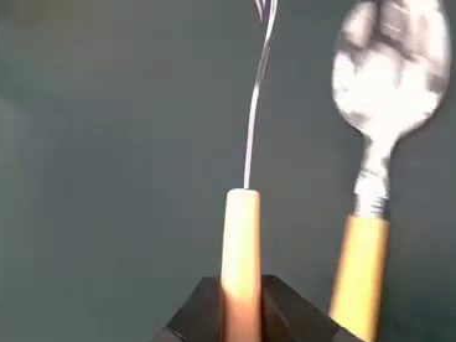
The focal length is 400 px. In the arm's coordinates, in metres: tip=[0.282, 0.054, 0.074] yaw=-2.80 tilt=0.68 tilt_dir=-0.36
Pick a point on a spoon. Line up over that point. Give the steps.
Spoon: at (385, 74)
Spot straight below the gripper: (304, 277)
Error right in the picture: about 0.033 m
Error up in the picture: about 0.082 m
Picture right, in the arm's axes = (cos(yaw), sin(yaw)) = (cos(-2.80), sin(-2.80)) = (-0.942, -0.335)
Picture up, in the arm's axes = (-sin(yaw), cos(yaw)) = (0.335, -0.942)
Move = error right * picture right + error up * picture up = 0.033 * (-0.942, -0.335) + 0.082 * (0.335, -0.942) = (-0.004, -0.088) m
New position = tip + move = (0.282, 0.054) + (-0.004, -0.088) = (0.278, -0.034) m
Distance to move = sqrt((-0.004)^2 + (-0.088)^2) = 0.088 m
Lined up to begin with (within 0.02 m)? 0.088 >= 0.02, so no
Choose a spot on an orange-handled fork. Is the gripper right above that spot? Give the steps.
Orange-handled fork: at (244, 248)
Spot straight below the gripper: (304, 277)
Error right in the picture: about 0.008 m (as if seen from straight overhead; perspective puts the point's pixel left of the landing spot)
Error up in the picture: about 0.012 m
Picture right, in the arm's axes = (cos(yaw), sin(yaw)) = (cos(-2.80), sin(-2.80)) = (-0.942, -0.335)
Picture up, in the arm's axes = (-sin(yaw), cos(yaw)) = (0.335, -0.942)
Move = error right * picture right + error up * picture up = 0.008 * (-0.942, -0.335) + 0.012 * (0.335, -0.942) = (-0.004, -0.014) m
New position = tip + move = (0.282, 0.054) + (-0.004, -0.014) = (0.278, 0.040) m
Distance to move = sqrt((-0.004)^2 + (-0.014)^2) = 0.015 m
Lined up (within 0.02 m)? 0.015 < 0.02, so yes
